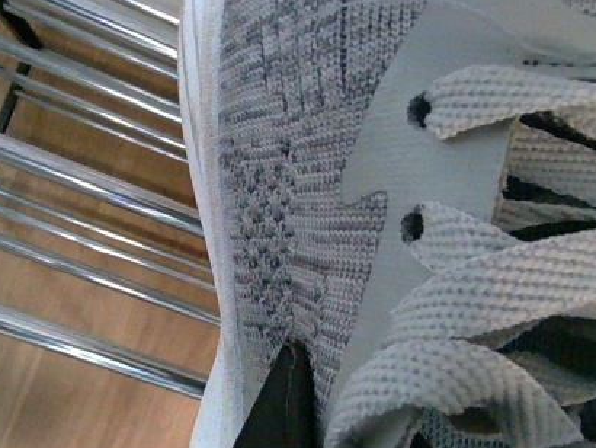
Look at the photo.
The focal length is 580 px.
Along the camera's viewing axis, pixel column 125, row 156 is 65.3 cm out.
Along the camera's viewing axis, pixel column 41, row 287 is 65.3 cm out.
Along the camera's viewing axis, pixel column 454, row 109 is 7.1 cm out.
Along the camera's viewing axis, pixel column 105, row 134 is 64.7 cm out.
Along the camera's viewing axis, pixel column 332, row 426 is 6.7 cm out.
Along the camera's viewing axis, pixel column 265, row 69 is 9.5 cm out.
